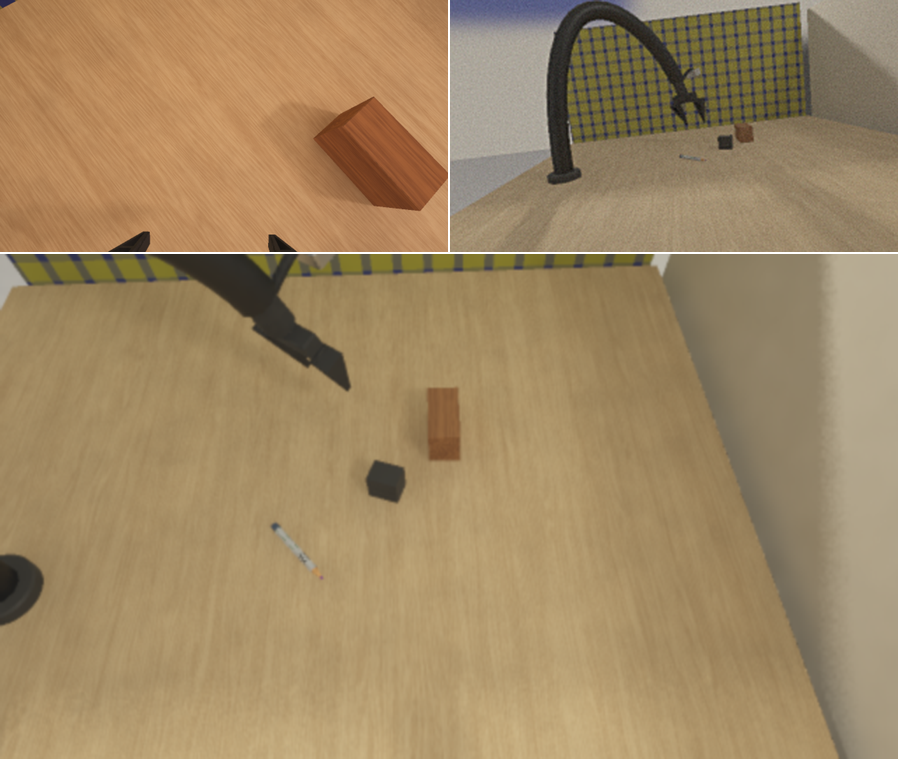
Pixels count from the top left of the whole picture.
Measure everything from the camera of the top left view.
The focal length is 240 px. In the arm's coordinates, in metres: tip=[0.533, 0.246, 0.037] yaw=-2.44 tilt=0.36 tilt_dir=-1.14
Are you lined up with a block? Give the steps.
Block: pixel (382, 157)
Spot straight below the gripper: (206, 222)
Offset right in the picture ≈ 0.142 m
Offset up in the picture ≈ 0.059 m
Picture right, in the arm's axes = (cos(yaw), sin(yaw)) = (cos(-2.44), sin(-2.44)) = (-0.764, -0.645)
Picture up, in the arm's axes = (-sin(yaw), cos(yaw)) = (0.645, -0.764)
Move = offset right × picture right + offset up × picture up = 0.142 × (-0.764, -0.645) + 0.059 × (0.645, -0.764) = (-0.070, -0.137) m
Goal = tip + move = (0.533, 0.246) + (-0.070, -0.137) = (0.463, 0.109) m
Distance to move = √((-0.070)² + (-0.137)²) = 0.154 m
Lined up (within 0.02 m)? 0.154 ≥ 0.02, so no
